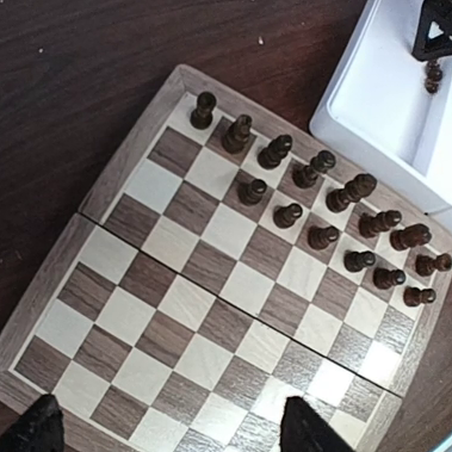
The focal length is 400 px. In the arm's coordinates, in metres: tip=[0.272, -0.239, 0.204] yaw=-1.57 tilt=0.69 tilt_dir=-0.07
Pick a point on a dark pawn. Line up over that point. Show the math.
Dark pawn: at (200, 117)
Where the gripper would land: (157, 355)
Offset right in the picture: about 0.028 m
Offset up in the picture: about 0.164 m
Picture right, in the arm's axes = (cos(yaw), sin(yaw)) = (cos(-1.57), sin(-1.57)) = (0.001, -1.000)
Picture up, in the arm's axes = (-sin(yaw), cos(yaw)) = (1.000, 0.001)
Move = offset right * picture right + offset up * picture up = 0.028 * (0.001, -1.000) + 0.164 * (1.000, 0.001) = (0.164, -0.028) m
Goal = tip + move = (0.272, -0.239) + (0.164, -0.028) = (0.436, -0.267) m
Length of the move = sqrt(0.164^2 + (-0.028)^2) = 0.166 m
Lined up before the move (within 0.02 m)? 0.166 >= 0.02, so no
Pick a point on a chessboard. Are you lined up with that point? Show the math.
Chessboard: at (174, 316)
Where the gripper would land: (157, 355)
Offset right in the picture: about 0.011 m
Offset up in the picture: about 0.027 m
Picture right, in the arm's axes = (cos(yaw), sin(yaw)) = (cos(-1.57), sin(-1.57)) = (0.001, -1.000)
Picture up, in the arm's axes = (-sin(yaw), cos(yaw)) = (1.000, 0.001)
Move = offset right * picture right + offset up * picture up = 0.011 * (0.001, -1.000) + 0.027 * (1.000, 0.001) = (0.027, -0.011) m
Goal = tip + move = (0.272, -0.239) + (0.027, -0.011) = (0.299, -0.250) m
Length of the move = sqrt(0.027^2 + (-0.011)^2) = 0.029 m
Lined up (within 0.02 m)? 0.029 >= 0.02, so no
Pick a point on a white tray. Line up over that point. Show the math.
White tray: at (432, 144)
Where the gripper would land: (157, 355)
Offset right in the picture: about 0.253 m
Offset up in the picture: about 0.171 m
Picture right, in the arm's axes = (cos(yaw), sin(yaw)) = (cos(-1.57), sin(-1.57)) = (0.001, -1.000)
Picture up, in the arm's axes = (-sin(yaw), cos(yaw)) = (1.000, 0.001)
Move = offset right * picture right + offset up * picture up = 0.253 * (0.001, -1.000) + 0.171 * (1.000, 0.001) = (0.171, -0.253) m
Goal = tip + move = (0.272, -0.239) + (0.171, -0.253) = (0.443, -0.492) m
Length of the move = sqrt(0.171^2 + (-0.253)^2) = 0.305 m
Lined up before the move (within 0.02 m)? 0.305 >= 0.02, so no
